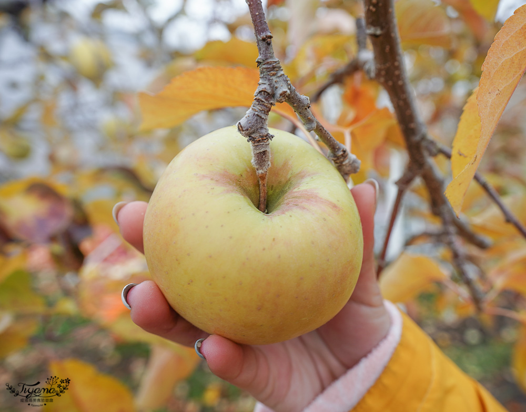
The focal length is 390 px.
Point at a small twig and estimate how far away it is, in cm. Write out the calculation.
Position in the image: (394, 215)
Endpoints: (377, 277), (408, 168)
Size in the image = sqrt((408 - 377)^2 + (277 - 168)^2) = 113 px
True size: about 6.8 cm
Depth = focal length * true size / size in the image = 390 * 6.8 / 113 = 23.5 cm
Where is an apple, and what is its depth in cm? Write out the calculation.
Position in the image: (252, 243)
Endpoints: (152, 194), (354, 284)
Size in the image = sqrt((354 - 152)^2 + (284 - 194)^2) = 221 px
True size: about 8.0 cm
Depth = focal length * true size / size in the image = 390 * 8.0 / 221 = 14.1 cm
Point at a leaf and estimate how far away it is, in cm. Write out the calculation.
Position in the image: (201, 95)
Endpoints: (141, 108), (259, 80)
Size in the image = sqrt((259 - 141)^2 + (108 - 80)^2) = 121 px
True size: about 5.3 cm
Depth = focal length * true size / size in the image = 390 * 5.3 / 121 = 17.1 cm
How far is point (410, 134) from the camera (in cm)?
21.8
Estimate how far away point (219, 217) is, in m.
0.138
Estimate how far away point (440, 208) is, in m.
0.260
